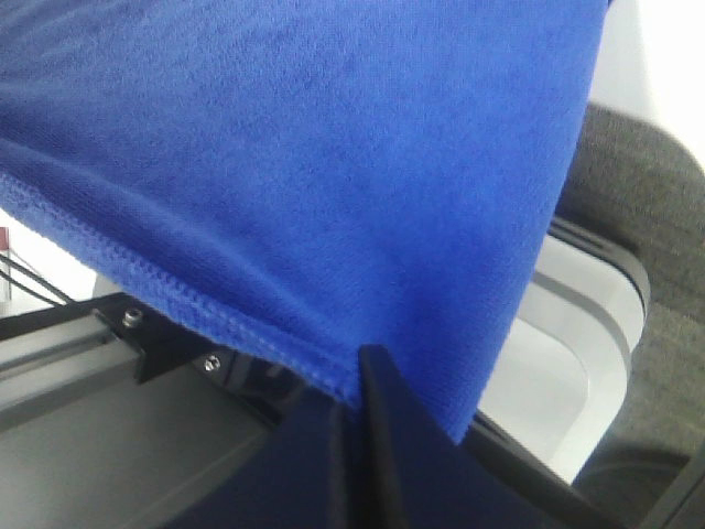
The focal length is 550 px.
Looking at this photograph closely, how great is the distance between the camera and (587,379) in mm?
437

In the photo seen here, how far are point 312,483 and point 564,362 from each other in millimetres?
415

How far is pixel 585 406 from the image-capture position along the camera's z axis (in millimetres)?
441

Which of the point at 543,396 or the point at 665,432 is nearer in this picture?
the point at 543,396

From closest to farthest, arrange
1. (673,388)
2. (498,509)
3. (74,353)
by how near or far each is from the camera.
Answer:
(498,509), (74,353), (673,388)

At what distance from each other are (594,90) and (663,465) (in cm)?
89.0

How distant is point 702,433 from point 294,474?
1024 millimetres

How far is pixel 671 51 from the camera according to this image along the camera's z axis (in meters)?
0.219

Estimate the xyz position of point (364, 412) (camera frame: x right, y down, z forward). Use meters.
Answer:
(0.002, 0.029, 0.097)

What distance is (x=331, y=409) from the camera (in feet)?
0.294

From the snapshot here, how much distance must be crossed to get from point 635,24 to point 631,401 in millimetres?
864

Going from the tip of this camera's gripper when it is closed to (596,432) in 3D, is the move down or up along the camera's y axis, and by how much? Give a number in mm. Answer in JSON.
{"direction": "down", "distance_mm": 120}

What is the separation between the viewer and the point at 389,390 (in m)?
0.096

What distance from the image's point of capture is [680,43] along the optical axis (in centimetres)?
21.7

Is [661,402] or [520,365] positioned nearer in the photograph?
[520,365]

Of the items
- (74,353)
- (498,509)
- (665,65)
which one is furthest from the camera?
(74,353)

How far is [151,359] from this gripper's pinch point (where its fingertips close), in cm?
21.1

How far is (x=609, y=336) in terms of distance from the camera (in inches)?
17.52

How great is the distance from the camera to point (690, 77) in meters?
0.217

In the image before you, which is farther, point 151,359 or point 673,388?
point 673,388

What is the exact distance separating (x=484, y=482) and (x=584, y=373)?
40.8 cm

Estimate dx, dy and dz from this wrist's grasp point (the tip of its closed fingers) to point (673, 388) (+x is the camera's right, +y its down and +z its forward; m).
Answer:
(0.517, 0.199, 0.777)

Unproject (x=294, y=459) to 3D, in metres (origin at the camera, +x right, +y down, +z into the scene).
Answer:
(-0.008, 0.029, 0.076)

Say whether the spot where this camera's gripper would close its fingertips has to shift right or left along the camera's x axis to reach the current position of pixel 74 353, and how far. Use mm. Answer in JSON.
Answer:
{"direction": "left", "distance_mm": 144}

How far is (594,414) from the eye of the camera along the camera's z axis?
1.457 ft

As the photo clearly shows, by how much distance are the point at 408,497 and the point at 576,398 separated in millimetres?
422

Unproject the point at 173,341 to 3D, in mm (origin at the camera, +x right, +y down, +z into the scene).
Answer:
(-101, 54, 311)
